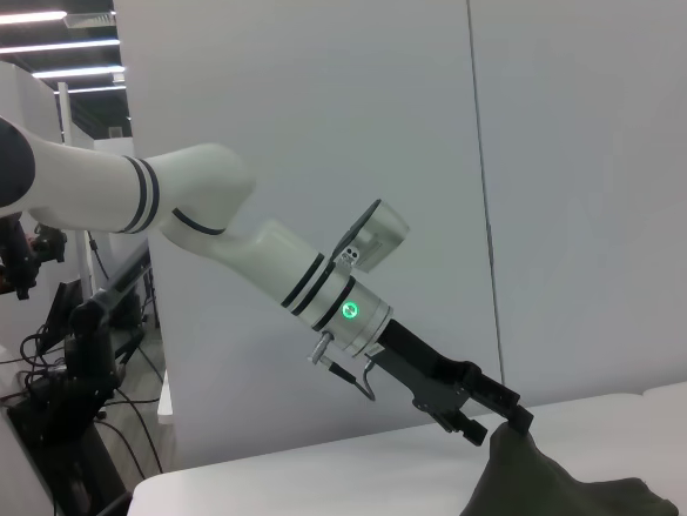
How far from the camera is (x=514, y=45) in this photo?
2.770ft

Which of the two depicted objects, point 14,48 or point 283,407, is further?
point 14,48

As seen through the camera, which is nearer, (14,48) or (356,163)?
(356,163)

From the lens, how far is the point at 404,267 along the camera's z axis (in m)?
0.86

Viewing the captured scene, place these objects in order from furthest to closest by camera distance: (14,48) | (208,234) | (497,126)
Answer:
(14,48) > (497,126) > (208,234)

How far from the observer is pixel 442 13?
827 mm

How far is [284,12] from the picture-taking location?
0.80m

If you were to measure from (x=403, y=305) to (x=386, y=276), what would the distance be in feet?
0.14

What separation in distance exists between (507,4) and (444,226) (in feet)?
0.89

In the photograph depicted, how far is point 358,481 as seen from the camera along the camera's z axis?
2.311 ft

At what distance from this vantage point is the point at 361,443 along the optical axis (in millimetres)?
803

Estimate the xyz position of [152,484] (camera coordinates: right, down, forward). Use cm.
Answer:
(-20.3, 24.0, 76.6)

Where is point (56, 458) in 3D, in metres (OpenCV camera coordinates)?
(-0.710, 0.498, 1.799)

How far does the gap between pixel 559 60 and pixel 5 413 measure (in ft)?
4.93

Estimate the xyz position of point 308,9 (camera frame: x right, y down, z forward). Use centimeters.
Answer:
(-4.0, -28.0, 80.7)

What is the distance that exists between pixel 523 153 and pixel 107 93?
213.87 inches

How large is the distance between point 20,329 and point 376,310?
117.81 inches

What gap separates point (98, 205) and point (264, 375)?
0.40 meters

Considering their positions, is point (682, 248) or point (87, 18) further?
point (87, 18)

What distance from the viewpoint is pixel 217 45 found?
0.80 metres

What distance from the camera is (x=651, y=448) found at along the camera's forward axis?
2.260 feet

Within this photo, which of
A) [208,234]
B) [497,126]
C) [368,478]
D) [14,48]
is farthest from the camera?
[14,48]

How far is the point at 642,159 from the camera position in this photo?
887 millimetres
